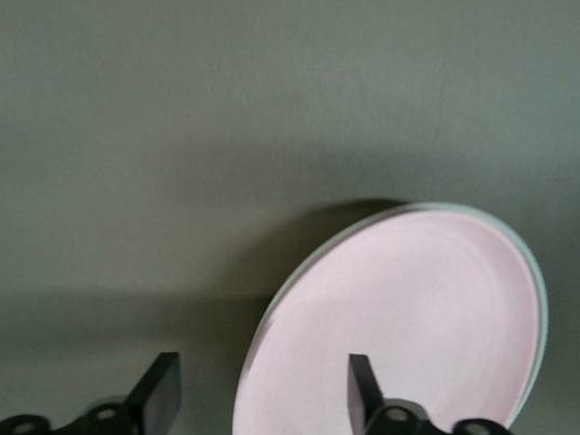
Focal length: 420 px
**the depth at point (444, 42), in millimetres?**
Point (444, 42) appears at a camera distance of 220 millimetres.

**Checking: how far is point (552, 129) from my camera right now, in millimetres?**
Measured from the camera, point (552, 129) is 250 millimetres away.

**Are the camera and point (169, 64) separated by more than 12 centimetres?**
yes

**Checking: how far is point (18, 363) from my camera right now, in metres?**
Looking through the camera, point (18, 363) is about 0.193 metres away.

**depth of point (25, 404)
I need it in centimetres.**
The estimated depth of point (25, 404) from the camera is 19.7 centimetres.

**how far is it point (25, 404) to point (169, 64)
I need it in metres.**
The distance from point (25, 404) to point (169, 64) is 0.176 metres.

